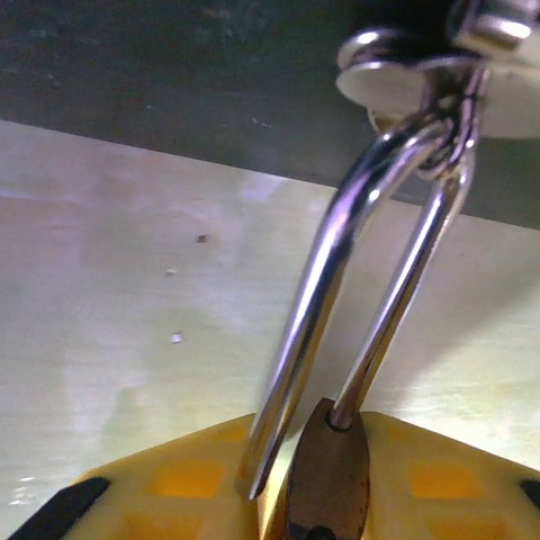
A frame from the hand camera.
Query: How far does the padlock at (330, 474) sit to either side of the jaws?
Result: 0.4 centimeters to the right
Query: What distance separates the padlock at (330, 474) from the camera?
Result: 7.9 centimeters
